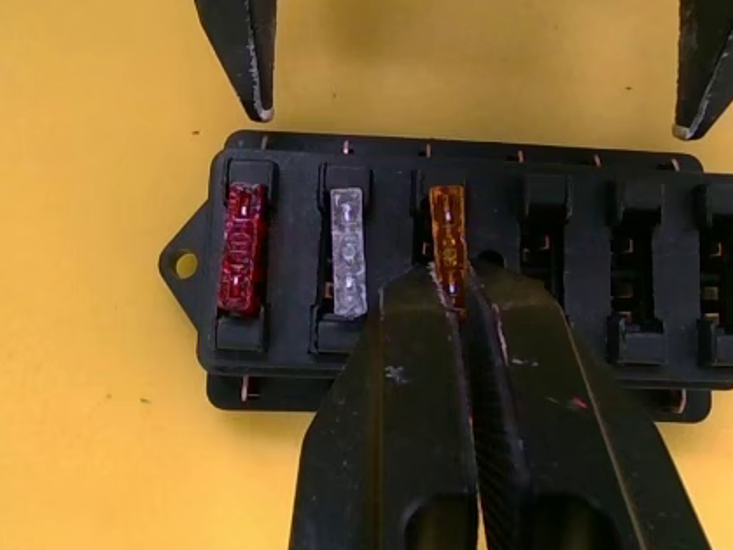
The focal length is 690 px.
farther from lens, the spot at pixel x=606, y=105 or the fuse box seen at x=495, y=200 = the spot at pixel x=606, y=105
distance from camera to the orange fuse seen at x=443, y=221 = 10.3 centimetres
the spot at pixel x=490, y=244 depth from viewpoint = 10.6 centimetres
depth of the spot at pixel x=123, y=272 = 12.7 centimetres
the spot at pixel x=231, y=538 distance to camera = 12.3 centimetres
the spot at pixel x=432, y=130 distance from viewpoint = 13.4 centimetres
